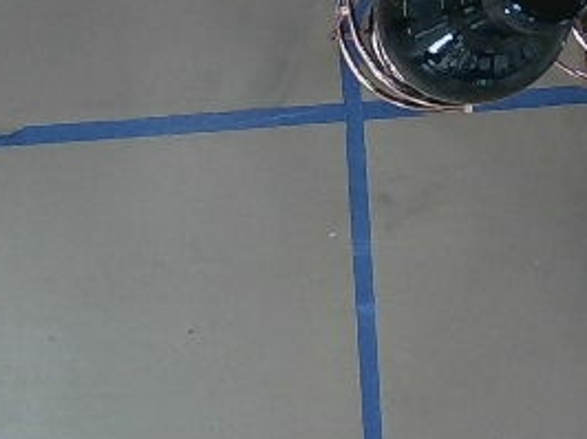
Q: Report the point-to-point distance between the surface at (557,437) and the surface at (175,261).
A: 22 cm
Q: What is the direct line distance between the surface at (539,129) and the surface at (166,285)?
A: 21 cm
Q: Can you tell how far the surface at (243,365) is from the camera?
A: 54 cm
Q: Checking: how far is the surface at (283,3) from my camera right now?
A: 53 cm
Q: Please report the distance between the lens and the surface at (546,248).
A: 54 cm
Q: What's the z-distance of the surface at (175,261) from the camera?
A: 54 cm
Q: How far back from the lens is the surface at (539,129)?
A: 53 cm
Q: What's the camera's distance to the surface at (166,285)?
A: 54 cm
